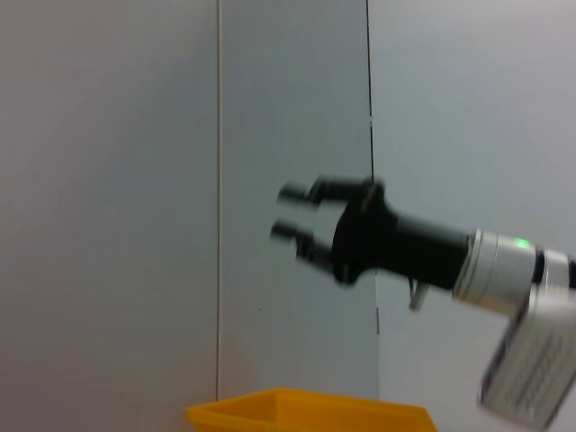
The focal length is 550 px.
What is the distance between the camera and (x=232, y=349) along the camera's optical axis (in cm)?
62.6

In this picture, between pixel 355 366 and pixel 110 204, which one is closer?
pixel 110 204

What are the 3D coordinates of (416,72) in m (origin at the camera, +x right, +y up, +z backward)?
(0.226, 0.246, -0.930)

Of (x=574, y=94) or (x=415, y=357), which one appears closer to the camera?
(x=574, y=94)

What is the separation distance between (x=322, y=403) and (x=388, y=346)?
34.7 centimetres

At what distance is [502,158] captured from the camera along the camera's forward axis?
84.1 centimetres

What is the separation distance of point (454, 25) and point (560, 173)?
29.6 centimetres

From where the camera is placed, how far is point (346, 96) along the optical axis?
90.4 centimetres

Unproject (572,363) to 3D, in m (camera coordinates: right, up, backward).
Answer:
(0.188, -0.094, -0.358)

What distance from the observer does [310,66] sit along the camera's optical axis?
815 millimetres

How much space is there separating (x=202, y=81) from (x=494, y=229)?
0.496m

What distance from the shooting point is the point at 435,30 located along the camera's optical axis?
918 mm

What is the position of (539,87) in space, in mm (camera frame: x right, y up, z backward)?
(382, 194, -822)

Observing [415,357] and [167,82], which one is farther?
[415,357]

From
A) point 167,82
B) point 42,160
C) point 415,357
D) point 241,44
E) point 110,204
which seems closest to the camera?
point 42,160

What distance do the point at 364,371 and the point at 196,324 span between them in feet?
1.267

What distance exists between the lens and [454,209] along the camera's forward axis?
34.36 inches

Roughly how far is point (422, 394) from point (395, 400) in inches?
1.84

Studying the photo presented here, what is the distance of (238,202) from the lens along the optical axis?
65.5 cm

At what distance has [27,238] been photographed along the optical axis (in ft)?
1.445

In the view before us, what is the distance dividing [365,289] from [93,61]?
56.6cm

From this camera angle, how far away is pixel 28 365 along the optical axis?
0.433 metres

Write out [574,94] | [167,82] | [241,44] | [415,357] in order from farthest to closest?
[415,357], [574,94], [241,44], [167,82]
